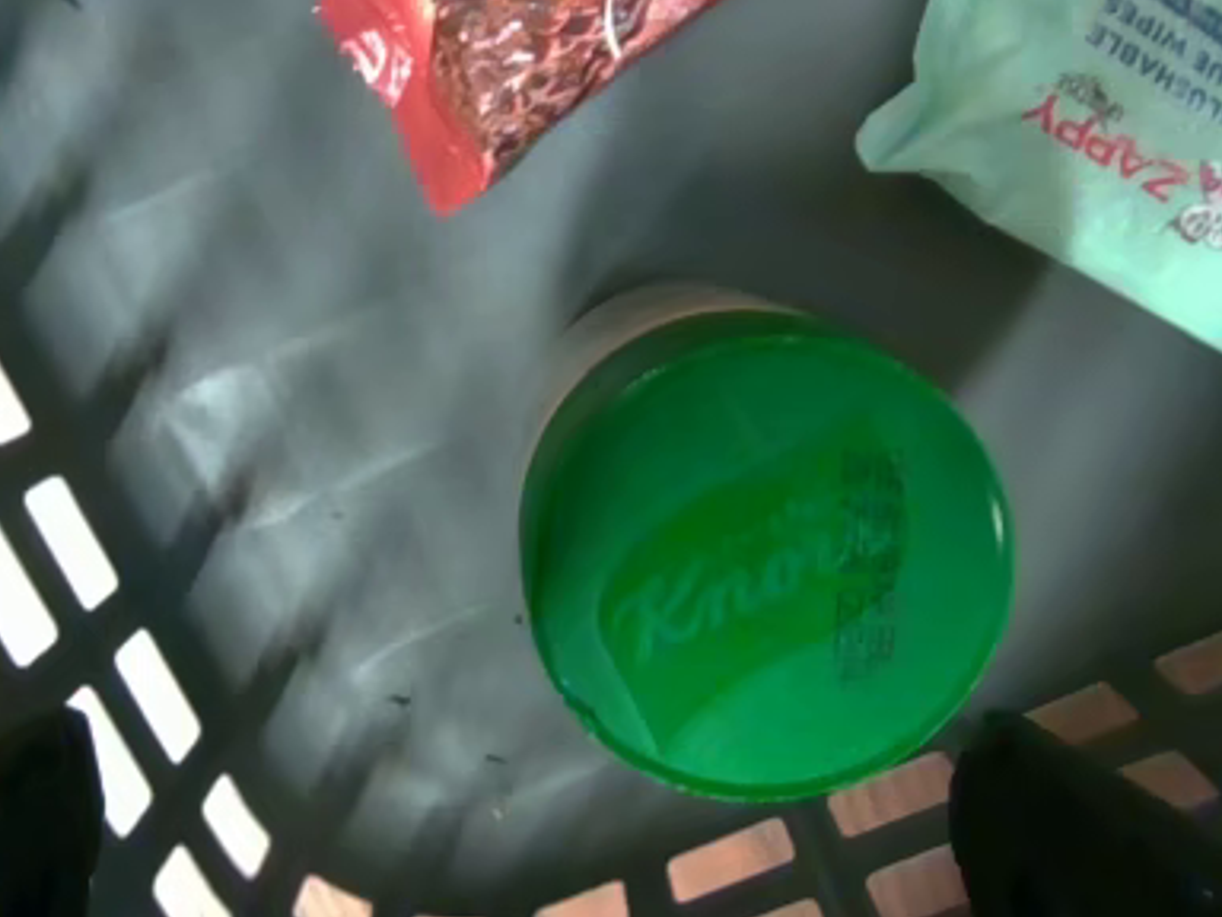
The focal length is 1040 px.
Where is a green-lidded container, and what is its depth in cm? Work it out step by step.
Position in the image: (762, 511)
Opposite edges: (526, 483), (996, 632)
Apparent size = √((996 - 526)² + (632 - 483)²) = 493 px
Physical size ≈ 6.7 cm
Distance = focal length × physical size / apparent size = 1040 × 6.7 / 493 = 14.1 cm
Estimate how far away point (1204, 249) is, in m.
0.191
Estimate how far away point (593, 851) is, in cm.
23.0
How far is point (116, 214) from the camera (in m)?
0.212
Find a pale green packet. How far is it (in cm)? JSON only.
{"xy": [1217, 100], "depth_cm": 18.4}
